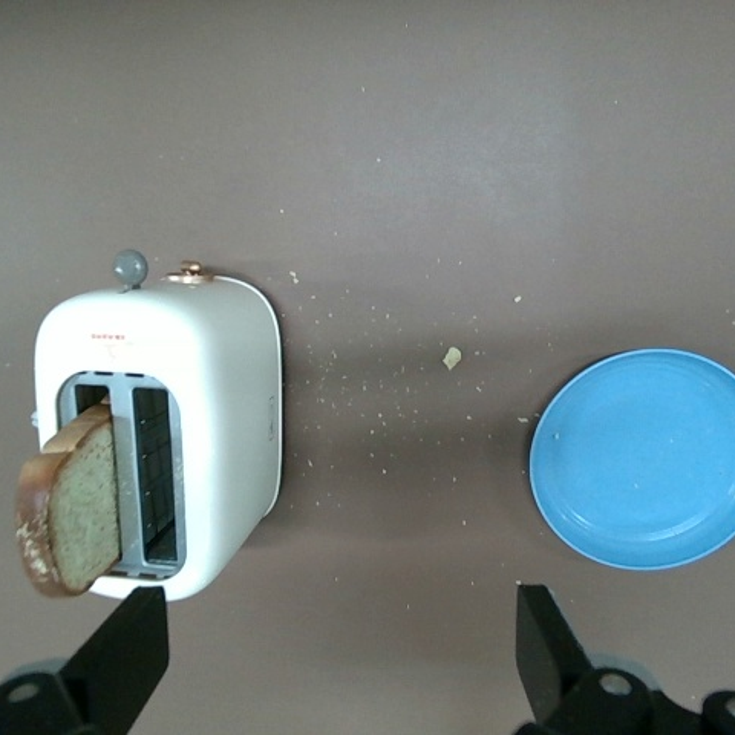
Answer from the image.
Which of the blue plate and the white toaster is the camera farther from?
The blue plate
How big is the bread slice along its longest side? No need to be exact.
About 103mm
